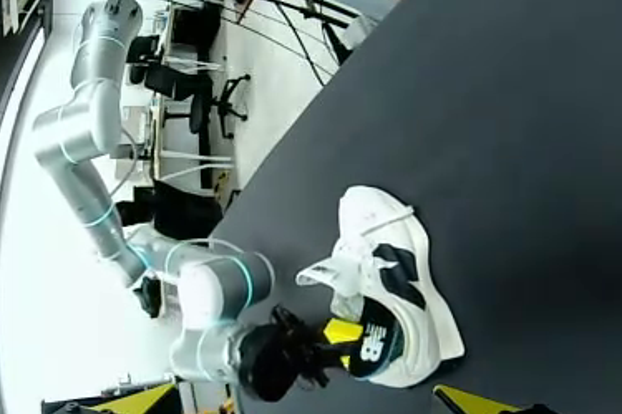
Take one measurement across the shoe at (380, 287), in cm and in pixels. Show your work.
Actual span ≈ 13.8 cm
Endpoints: (336, 314), (428, 259)
Span in the image = √((428 - 336)² + (314 - 259)²) = 107 px
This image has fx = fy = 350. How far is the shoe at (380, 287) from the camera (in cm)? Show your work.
Distance = focal length × actual span / span in the image = 350 × 13.8 / 107 = 45.1 cm
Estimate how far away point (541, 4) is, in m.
0.251
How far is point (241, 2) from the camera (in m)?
1.097
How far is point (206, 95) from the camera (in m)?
2.852
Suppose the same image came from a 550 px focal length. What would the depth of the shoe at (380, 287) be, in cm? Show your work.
Distance = focal length × actual span / span in the image = 550 × 13.8 / 107 = 70.9 cm
